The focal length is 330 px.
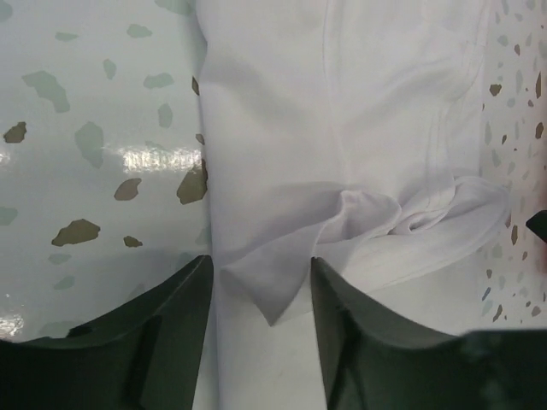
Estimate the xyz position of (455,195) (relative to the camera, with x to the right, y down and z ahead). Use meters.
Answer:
(0.126, -0.009, 0.235)

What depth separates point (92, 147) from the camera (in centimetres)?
15.0

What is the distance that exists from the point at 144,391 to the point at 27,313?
110 millimetres

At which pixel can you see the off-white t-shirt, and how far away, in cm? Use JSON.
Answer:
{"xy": [342, 129], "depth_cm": 21.1}

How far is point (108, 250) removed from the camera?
0.16m

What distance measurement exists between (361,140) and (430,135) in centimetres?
7.0

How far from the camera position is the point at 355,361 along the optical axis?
6.7cm

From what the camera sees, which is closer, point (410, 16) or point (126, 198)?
point (126, 198)

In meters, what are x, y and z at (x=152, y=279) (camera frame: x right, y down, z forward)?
(-0.064, 0.036, 0.167)

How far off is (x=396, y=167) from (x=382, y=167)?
0.041ft

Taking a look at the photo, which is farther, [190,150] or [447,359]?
[190,150]

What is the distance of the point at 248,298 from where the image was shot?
0.610ft

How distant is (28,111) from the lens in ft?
0.45

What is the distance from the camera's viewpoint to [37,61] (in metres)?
0.14

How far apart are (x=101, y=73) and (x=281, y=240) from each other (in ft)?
0.38

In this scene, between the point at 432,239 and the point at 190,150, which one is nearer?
the point at 190,150

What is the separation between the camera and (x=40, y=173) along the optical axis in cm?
14.1

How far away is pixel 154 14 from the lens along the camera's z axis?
15.8 centimetres
